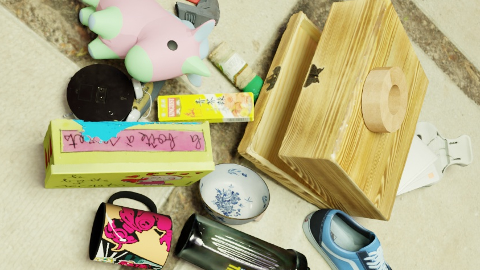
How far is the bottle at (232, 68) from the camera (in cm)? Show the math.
Opposite edges: (214, 48), (259, 94)
Actual size ≈ 10.7 cm
Apparent size = √((259 - 214)² + (94 - 48)²) = 64 px
Focal length ≈ 520 px
Depth = focal length · actual size / apparent size = 520 · 10.7 / 64 = 86.9 cm
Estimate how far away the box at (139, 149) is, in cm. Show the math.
Opposite edges: (44, 153), (212, 153)
Actual size ≈ 23.6 cm
Apparent size = 212 - 44 = 168 px
Depth = focal length · actual size / apparent size = 520 · 23.6 / 168 = 73.0 cm
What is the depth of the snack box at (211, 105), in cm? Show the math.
Opposite edges: (157, 109), (253, 106)
Actual size ≈ 15.0 cm
Apparent size = √((253 - 157)² + (109 - 106)²) = 96 px
Depth = focal length · actual size / apparent size = 520 · 15.0 / 96 = 81.2 cm
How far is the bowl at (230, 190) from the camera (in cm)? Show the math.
Opposite edges: (199, 193), (269, 193)
Actual size ≈ 10.9 cm
Apparent size = 269 - 199 = 70 px
Depth = focal length · actual size / apparent size = 520 · 10.9 / 70 = 81.0 cm
